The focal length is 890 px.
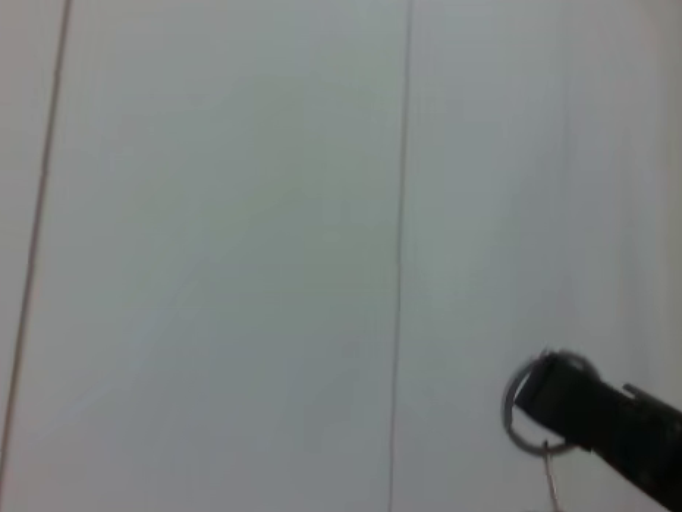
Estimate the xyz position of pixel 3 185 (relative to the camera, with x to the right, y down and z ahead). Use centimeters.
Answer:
(-17.5, -3.7, 45.9)

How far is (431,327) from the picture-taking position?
2.589 ft

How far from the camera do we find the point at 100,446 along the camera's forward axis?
1.637ft

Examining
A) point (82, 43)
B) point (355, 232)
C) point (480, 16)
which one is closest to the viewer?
point (82, 43)

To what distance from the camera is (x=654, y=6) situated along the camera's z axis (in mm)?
1343

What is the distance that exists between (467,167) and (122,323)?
44.0 cm

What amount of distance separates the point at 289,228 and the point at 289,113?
85mm

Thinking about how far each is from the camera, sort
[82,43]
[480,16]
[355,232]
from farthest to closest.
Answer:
[480,16] > [355,232] > [82,43]

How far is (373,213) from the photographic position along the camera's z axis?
0.73 m

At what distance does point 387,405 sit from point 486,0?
0.44 meters

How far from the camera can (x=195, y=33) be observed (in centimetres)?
58.1

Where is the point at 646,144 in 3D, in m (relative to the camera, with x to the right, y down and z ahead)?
(0.422, -0.155, 1.267)

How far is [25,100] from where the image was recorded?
473 millimetres

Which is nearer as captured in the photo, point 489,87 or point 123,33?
point 123,33

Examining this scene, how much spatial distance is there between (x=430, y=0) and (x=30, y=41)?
1.473 feet

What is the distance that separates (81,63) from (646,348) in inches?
35.98

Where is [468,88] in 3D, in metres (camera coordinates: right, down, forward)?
(0.124, -0.163, 0.875)

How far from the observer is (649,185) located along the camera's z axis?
1258mm

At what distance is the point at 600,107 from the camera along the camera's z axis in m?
1.14

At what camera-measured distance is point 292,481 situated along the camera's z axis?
630 mm

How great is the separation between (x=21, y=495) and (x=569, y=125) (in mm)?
791

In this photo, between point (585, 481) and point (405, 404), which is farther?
point (585, 481)
